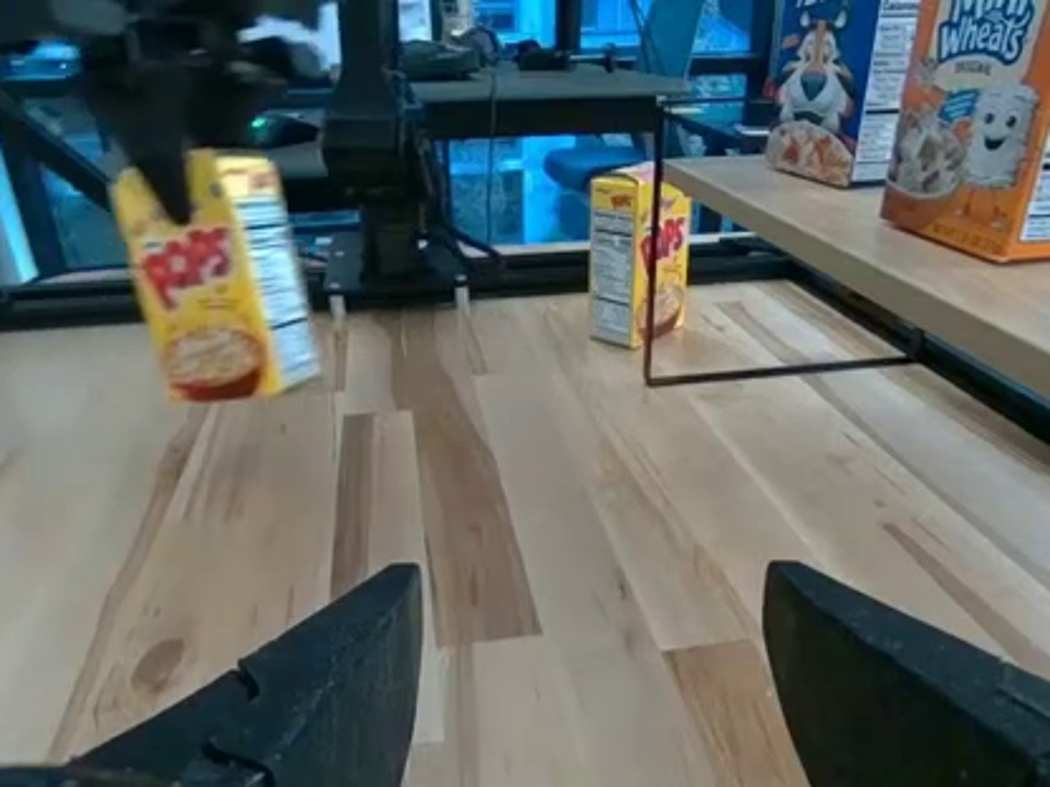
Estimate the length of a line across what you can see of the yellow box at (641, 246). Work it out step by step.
Physical size ≈ 12.7 cm
Endpoints: (641, 165), (641, 341)
Apparent size = 341 - 165 = 176 px
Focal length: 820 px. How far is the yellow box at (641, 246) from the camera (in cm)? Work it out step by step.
Distance from the camera = focal length × physical size / apparent size = 820 × 12.7 / 176 = 59.2 cm
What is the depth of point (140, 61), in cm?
36.5
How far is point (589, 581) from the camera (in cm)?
37.0
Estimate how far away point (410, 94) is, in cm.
67.2
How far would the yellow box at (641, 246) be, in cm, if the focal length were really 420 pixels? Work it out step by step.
Distance from the camera = focal length × physical size / apparent size = 420 × 12.7 / 176 = 30.3 cm
